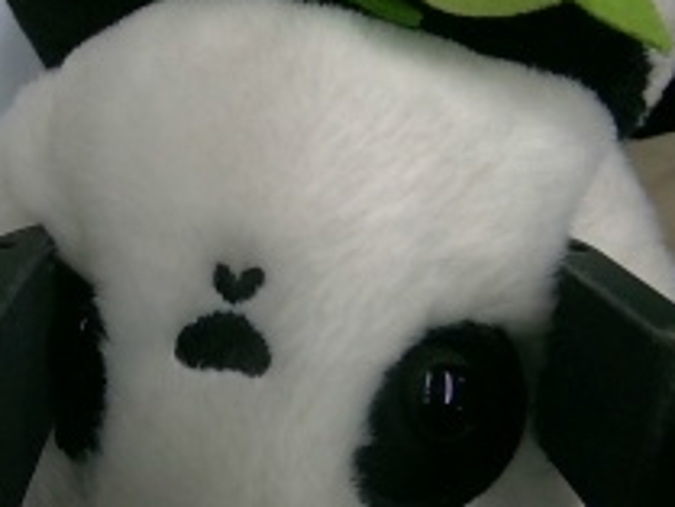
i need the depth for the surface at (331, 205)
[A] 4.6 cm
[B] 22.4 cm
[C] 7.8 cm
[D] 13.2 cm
C
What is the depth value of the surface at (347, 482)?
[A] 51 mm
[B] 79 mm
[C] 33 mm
B
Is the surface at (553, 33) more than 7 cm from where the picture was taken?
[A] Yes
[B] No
A
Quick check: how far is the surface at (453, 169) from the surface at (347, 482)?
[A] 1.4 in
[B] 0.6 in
A
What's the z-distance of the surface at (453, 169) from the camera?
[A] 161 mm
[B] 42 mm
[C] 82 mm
C
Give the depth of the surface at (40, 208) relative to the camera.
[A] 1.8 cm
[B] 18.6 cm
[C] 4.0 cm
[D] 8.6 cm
D
